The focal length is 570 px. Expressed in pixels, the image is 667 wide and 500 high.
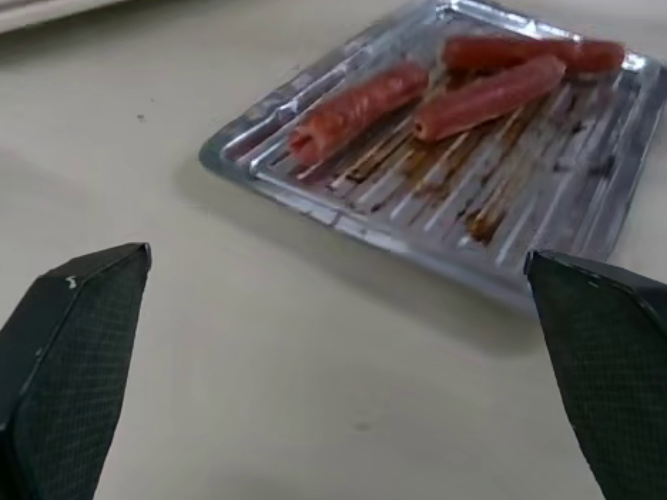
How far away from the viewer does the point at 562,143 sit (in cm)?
25.1

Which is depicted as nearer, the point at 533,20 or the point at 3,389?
the point at 3,389

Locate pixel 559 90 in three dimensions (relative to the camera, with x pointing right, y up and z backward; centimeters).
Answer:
(11.2, 8.0, -28.3)

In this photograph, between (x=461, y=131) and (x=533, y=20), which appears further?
(x=533, y=20)

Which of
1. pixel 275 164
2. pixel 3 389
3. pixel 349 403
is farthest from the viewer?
pixel 275 164

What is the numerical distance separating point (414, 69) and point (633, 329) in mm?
207

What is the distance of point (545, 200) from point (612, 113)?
8.4 cm

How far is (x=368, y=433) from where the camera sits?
5.56 inches

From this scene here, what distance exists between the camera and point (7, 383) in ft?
0.190

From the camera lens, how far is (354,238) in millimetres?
193

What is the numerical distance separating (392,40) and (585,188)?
136mm

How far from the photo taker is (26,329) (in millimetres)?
64

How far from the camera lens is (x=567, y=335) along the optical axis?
9.1 cm

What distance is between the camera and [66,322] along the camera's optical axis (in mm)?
66

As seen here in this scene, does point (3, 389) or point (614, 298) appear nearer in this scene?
point (3, 389)

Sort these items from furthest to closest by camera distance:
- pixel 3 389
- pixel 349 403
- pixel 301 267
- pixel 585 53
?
1. pixel 585 53
2. pixel 301 267
3. pixel 349 403
4. pixel 3 389

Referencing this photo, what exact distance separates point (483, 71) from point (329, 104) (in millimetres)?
98

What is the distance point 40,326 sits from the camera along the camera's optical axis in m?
0.065

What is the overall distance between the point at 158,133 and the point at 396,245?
0.366 feet

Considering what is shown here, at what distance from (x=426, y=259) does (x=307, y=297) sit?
42mm

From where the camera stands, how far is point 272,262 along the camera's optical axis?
18.2 centimetres

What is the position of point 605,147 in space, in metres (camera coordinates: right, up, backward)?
(0.118, 0.045, -0.248)

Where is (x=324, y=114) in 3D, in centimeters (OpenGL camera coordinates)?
(-0.4, 5.5, -22.9)
